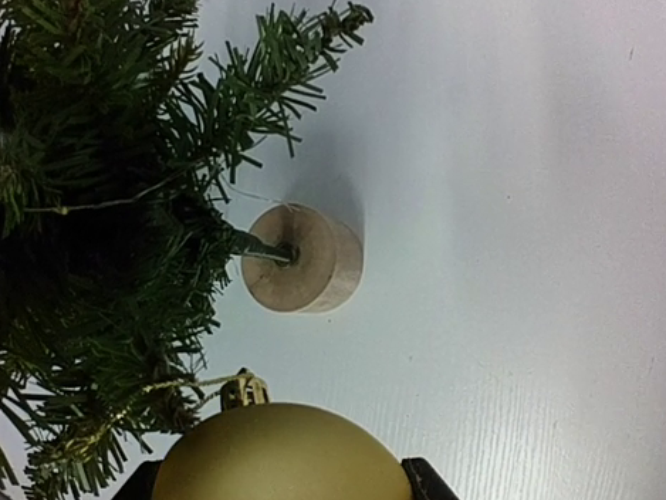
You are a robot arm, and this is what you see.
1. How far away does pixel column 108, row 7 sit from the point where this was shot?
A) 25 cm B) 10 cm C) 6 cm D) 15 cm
B
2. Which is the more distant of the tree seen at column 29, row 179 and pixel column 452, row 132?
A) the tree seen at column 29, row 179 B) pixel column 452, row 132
B
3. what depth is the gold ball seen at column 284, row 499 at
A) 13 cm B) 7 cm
B
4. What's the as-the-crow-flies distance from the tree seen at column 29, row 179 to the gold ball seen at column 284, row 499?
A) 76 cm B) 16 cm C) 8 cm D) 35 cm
C
